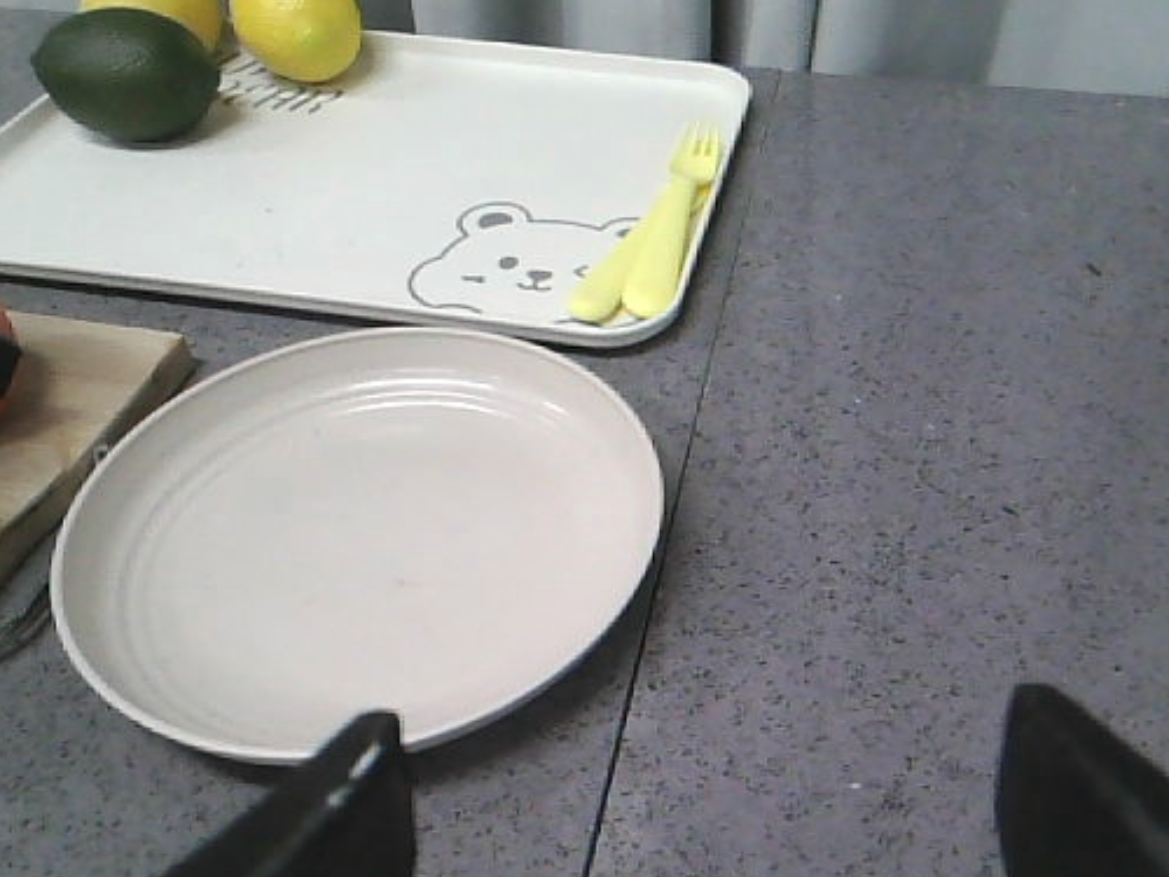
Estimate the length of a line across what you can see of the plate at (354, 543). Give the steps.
Physical span ≈ 19.3 cm
Opposite edges: (50, 577), (662, 511)
Span in pixels = sqrt((662 - 50)^2 + (577 - 511)^2) = 616 px
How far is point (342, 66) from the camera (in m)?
0.656
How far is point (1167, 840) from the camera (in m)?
0.083
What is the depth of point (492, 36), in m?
0.729
